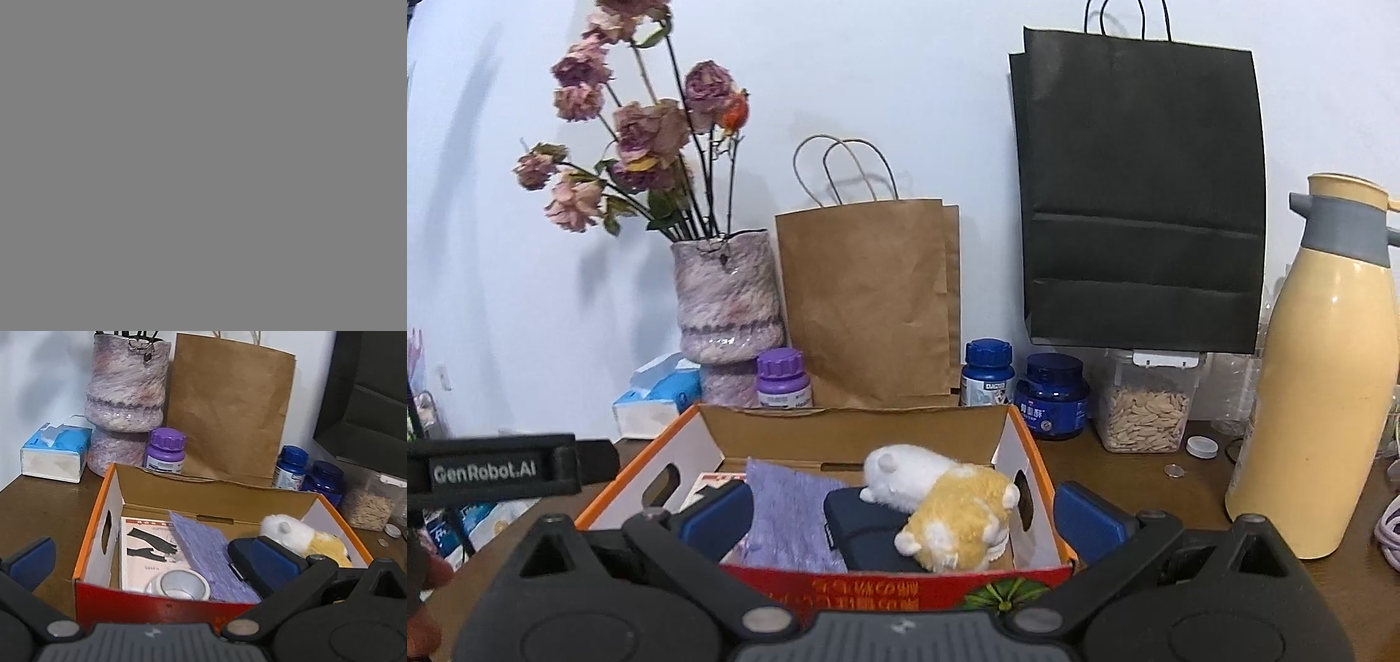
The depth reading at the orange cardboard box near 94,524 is 279 millimetres.
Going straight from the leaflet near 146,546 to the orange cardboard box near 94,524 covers 77 millimetres.
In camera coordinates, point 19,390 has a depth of 535 millimetres.
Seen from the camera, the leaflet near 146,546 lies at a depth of 338 millimetres.
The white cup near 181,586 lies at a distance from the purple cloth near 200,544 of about 84 millimetres.
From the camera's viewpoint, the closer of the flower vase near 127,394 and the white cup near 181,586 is the white cup.
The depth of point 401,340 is 384 millimetres.
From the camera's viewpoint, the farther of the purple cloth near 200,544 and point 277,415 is point 277,415.
